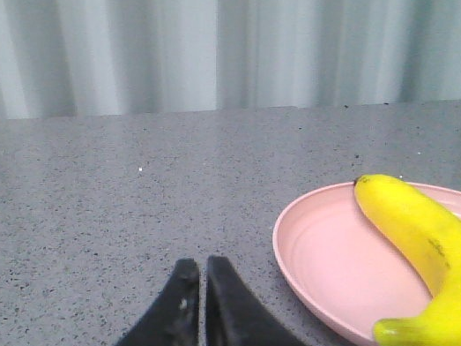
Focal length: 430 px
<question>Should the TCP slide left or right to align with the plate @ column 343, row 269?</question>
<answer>right</answer>
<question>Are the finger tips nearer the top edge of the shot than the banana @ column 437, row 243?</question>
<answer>no</answer>
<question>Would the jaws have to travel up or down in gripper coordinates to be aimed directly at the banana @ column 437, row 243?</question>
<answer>down</answer>
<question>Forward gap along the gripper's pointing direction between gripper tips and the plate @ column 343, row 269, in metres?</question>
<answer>0.182 m</answer>
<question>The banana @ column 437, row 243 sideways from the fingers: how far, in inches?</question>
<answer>right by 6.1 in</answer>
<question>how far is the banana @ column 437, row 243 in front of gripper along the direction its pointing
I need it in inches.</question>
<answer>6.0 in</answer>
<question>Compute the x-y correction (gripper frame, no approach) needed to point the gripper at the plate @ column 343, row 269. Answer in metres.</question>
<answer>right by 0.109 m, down by 0.099 m</answer>
